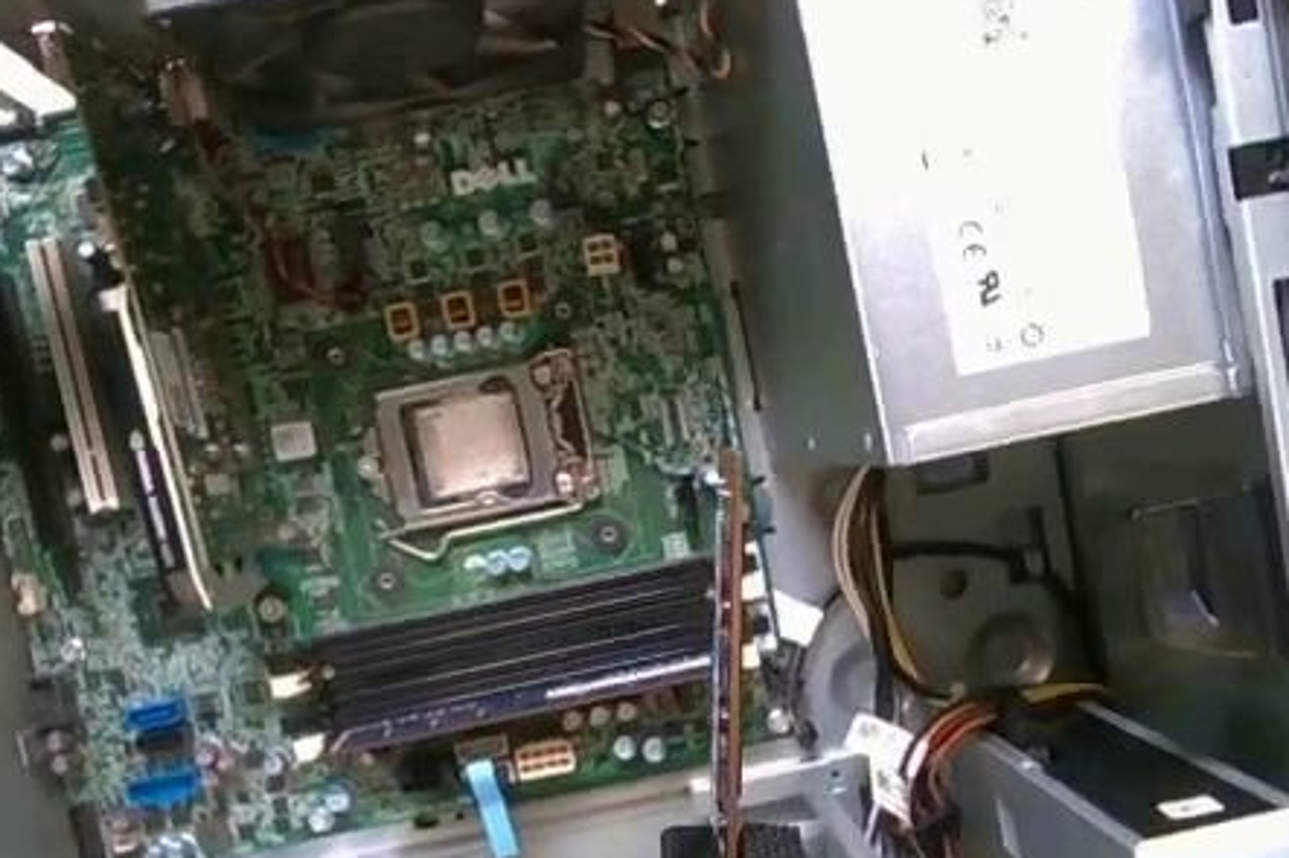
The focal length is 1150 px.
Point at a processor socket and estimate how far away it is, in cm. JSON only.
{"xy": [493, 443], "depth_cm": 37.5}
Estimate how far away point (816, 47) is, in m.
0.235
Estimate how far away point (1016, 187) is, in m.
0.239
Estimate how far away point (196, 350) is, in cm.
33.3
